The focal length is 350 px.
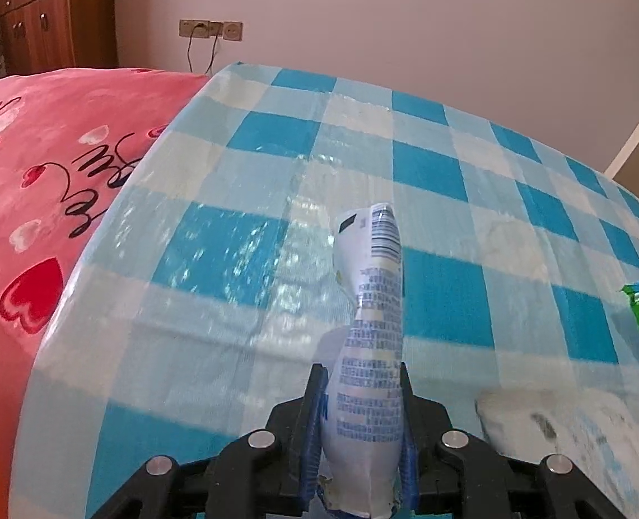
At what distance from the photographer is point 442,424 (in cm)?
8.1

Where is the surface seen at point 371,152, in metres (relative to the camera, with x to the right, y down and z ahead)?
(0.036, -0.078, 0.239)

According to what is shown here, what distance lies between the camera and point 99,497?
0.282 ft

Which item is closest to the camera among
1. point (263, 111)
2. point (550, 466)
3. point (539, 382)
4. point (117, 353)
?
point (550, 466)

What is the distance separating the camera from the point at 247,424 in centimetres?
11.7

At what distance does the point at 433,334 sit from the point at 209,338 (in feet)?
0.334

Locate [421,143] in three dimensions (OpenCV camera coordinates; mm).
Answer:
(81, -97, 262)

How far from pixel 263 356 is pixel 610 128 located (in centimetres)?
159.5

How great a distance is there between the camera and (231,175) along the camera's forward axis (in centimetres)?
19.9

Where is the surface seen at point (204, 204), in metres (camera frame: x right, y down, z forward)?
(-0.064, -0.031, 0.181)

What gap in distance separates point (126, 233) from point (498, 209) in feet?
0.795

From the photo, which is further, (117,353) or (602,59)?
(602,59)

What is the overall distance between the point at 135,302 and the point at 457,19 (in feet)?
4.392

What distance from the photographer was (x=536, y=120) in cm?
111.7

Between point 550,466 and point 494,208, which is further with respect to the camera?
point 494,208

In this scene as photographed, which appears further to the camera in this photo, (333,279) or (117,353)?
(333,279)

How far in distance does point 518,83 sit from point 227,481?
57.25 inches

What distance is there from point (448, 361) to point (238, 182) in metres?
0.150

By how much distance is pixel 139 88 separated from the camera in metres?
0.482

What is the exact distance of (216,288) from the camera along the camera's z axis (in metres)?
0.151

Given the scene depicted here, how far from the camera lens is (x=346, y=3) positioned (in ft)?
3.423

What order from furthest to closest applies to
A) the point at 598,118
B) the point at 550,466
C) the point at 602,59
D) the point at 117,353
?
the point at 598,118 > the point at 602,59 > the point at 117,353 > the point at 550,466

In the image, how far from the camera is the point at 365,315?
0.098 m
